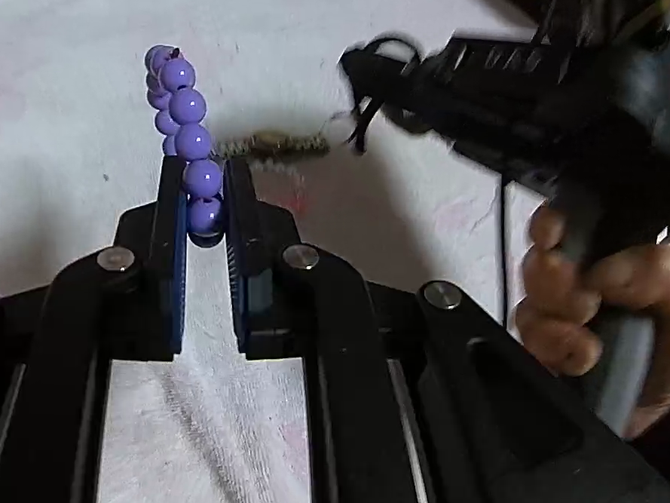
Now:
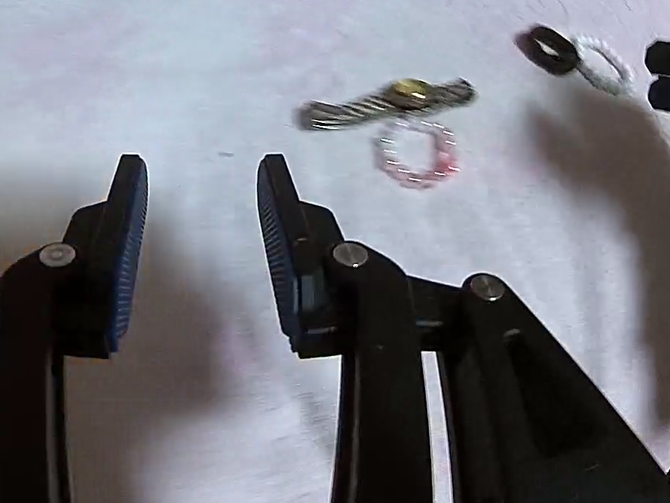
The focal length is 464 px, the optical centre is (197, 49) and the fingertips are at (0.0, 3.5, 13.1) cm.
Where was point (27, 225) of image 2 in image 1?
out of view
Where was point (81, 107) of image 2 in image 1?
out of view
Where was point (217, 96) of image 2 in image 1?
[105, 127]
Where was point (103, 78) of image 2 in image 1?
[8, 102]
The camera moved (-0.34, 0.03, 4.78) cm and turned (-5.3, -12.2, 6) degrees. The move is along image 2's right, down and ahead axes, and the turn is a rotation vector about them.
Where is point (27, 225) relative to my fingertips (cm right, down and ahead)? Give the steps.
Match in image 1: out of view, so can't triangulate
Estimated depth ≈ 21.8 cm
Right of the camera ≈ -8.8 cm
Down from the camera ≈ 9.1 cm
From the fingertips = (right, down, depth) − fingertips = (-8.8, 9.1, 21.8) − (0.0, 3.5, 13.1) = (-8.8, 5.6, 8.7) cm
Is that point where the fingertips would close? no
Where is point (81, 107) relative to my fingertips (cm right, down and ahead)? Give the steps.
Match in image 1: out of view, so can't triangulate
Estimated depth ≈ 28.4 cm
Right of the camera ≈ -7.3 cm
Down from the camera ≈ 3.6 cm
From the fingertips = (right, down, depth) − fingertips = (-7.3, 3.6, 28.4) − (0.0, 3.5, 13.1) = (-7.3, 0.1, 15.3) cm
Is that point where the fingertips would close? no
